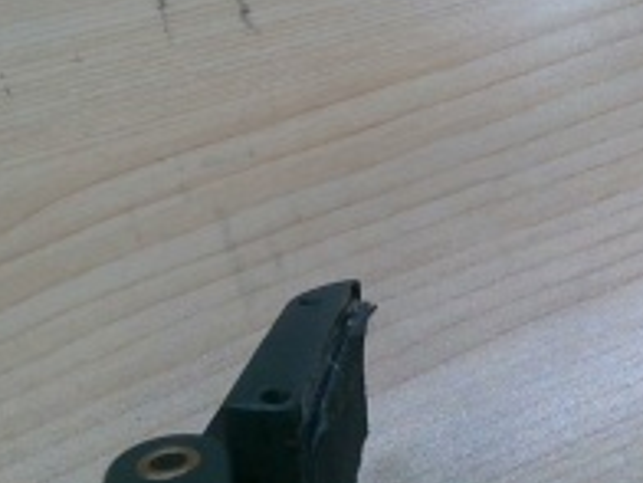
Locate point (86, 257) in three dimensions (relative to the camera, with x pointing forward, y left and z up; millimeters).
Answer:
(168, 51, -4)

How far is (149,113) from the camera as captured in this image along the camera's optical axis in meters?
0.189

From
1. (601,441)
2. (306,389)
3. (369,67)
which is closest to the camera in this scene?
(306,389)

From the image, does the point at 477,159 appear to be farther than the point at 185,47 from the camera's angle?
No

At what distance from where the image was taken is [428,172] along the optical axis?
169 mm

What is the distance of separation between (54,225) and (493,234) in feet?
0.326

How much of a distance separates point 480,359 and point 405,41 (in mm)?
93

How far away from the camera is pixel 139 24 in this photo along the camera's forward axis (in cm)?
20.7

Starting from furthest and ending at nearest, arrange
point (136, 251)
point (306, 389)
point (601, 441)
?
point (136, 251), point (601, 441), point (306, 389)

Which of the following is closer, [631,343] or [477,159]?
[631,343]

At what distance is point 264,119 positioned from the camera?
7.23 inches

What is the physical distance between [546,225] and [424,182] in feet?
0.099

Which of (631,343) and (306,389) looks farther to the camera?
(631,343)

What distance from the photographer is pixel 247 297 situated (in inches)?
6.19

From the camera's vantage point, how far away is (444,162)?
169 millimetres

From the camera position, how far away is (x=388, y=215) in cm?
16.4

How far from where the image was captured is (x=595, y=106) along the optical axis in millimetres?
172

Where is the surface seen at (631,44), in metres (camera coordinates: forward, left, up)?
(0.182, -0.082, 0.053)

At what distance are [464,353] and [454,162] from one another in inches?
1.94

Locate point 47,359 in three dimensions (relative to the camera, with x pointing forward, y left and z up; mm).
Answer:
(156, 55, -25)

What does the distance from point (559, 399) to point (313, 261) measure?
6.1cm

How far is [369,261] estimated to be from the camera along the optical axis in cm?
15.8
